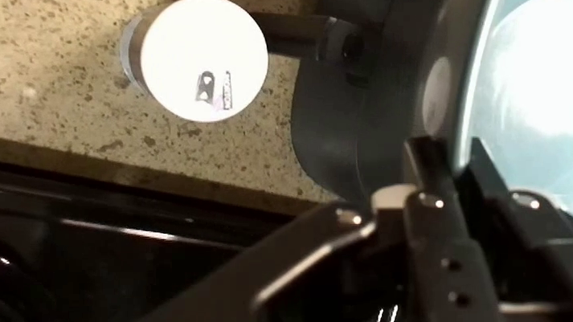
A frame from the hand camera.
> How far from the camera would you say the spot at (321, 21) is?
around 16.2 inches
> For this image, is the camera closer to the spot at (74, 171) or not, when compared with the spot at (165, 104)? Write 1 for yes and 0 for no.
0
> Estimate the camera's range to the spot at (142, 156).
around 21.1 inches
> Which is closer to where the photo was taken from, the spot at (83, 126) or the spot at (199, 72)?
the spot at (199, 72)
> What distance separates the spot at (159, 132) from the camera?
around 21.1 inches
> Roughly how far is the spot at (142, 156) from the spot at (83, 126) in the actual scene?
around 2.2 inches
